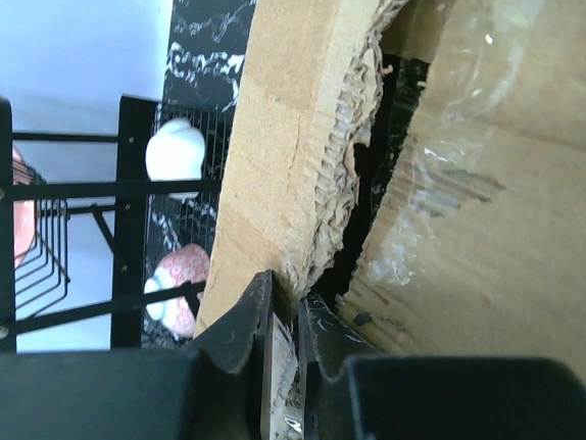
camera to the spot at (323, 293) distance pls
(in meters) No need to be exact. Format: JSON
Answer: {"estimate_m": 0.13}
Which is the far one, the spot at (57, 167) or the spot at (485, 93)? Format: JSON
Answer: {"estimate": "spot at (57, 167)"}
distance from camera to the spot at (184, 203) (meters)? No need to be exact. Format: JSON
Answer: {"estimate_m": 0.57}
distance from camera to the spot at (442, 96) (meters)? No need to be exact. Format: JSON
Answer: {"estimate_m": 0.10}
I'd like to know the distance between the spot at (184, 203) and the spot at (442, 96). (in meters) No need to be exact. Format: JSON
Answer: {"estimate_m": 0.50}
